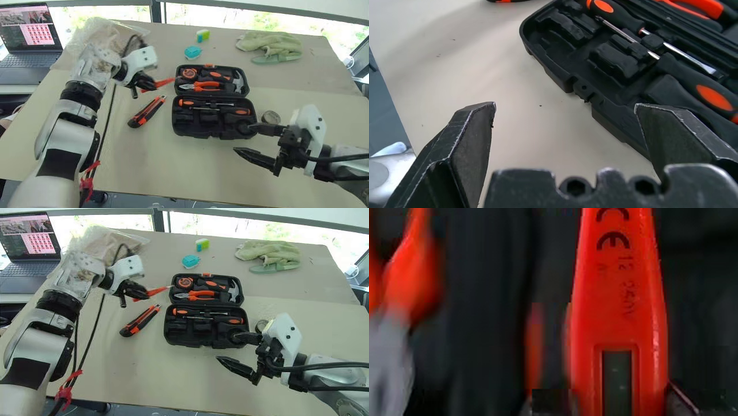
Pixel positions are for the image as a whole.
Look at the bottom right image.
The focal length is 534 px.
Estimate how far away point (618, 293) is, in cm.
9.1
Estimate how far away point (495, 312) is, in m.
0.17
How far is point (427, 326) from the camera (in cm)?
18.1
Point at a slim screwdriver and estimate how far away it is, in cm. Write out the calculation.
Pixel: (614, 354)
Edge pixels: (568, 345), (665, 344)
Span in pixels = √((665 - 568)² + (345 - 344)²) = 97 px
Physical span ≈ 1.7 cm
Distance = focal length × physical span / span in pixels = 534 × 1.7 / 97 = 9.4 cm
